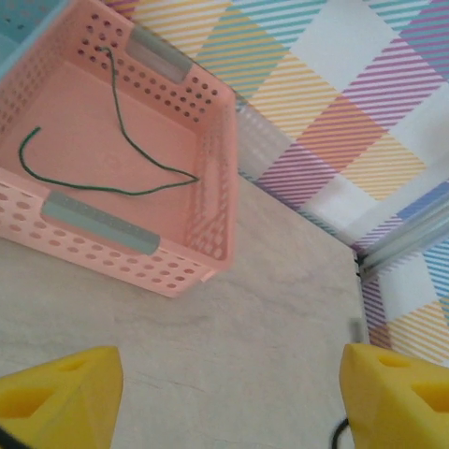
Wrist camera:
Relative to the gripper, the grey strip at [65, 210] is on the left.
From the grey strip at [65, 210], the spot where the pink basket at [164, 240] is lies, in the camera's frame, 5.8 cm to the right, 2.1 cm down and 3.2 cm forward.
